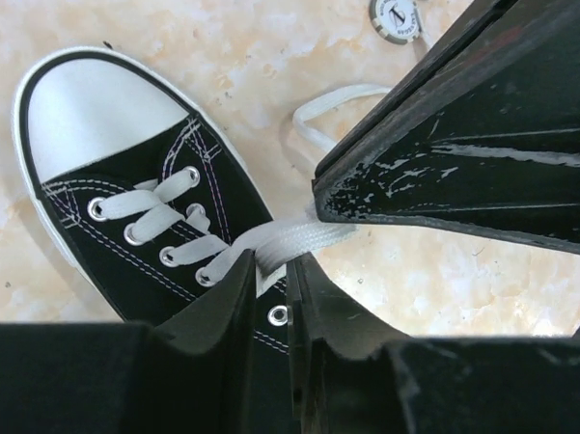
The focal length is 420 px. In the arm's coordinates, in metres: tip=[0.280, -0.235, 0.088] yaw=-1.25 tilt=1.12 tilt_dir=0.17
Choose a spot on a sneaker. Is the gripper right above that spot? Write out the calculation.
Sneaker: pixel (151, 207)
Spot straight below the gripper: (276, 256)
Error right in the image ≈ -0.044 m
Error up in the image ≈ 0.020 m
Image right, in the arm's axes = (cos(yaw), sin(yaw)) = (cos(-1.25), sin(-1.25)) = (0.315, -0.949)
Image up, in the arm's axes = (-sin(yaw), cos(yaw)) = (0.949, 0.315)
Move = error right * image right + error up * image up = -0.044 * (0.315, -0.949) + 0.020 * (0.949, 0.315) = (0.005, 0.048) m
Target = tip + move = (0.280, -0.235) + (0.005, 0.048) = (0.285, -0.187) m
Distance to move = sqrt(0.005^2 + 0.048^2) = 0.048 m
Lined up (within 0.02 m)? 0.048 >= 0.02, so no
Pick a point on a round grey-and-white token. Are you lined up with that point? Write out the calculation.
Round grey-and-white token: pixel (393, 7)
Spot straight below the gripper: (276, 256)
Error right in the image ≈ 0.104 m
Error up in the image ≈ 0.178 m
Image right, in the arm's axes = (cos(yaw), sin(yaw)) = (cos(-1.25), sin(-1.25)) = (0.315, -0.949)
Image up, in the arm's axes = (-sin(yaw), cos(yaw)) = (0.949, 0.315)
Move = error right * image right + error up * image up = 0.104 * (0.315, -0.949) + 0.178 * (0.949, 0.315) = (0.202, -0.043) m
Target = tip + move = (0.280, -0.235) + (0.202, -0.043) = (0.482, -0.278) m
Distance to move = sqrt(0.202^2 + (-0.043)^2) = 0.207 m
Lined up (within 0.02 m)? 0.207 >= 0.02, so no
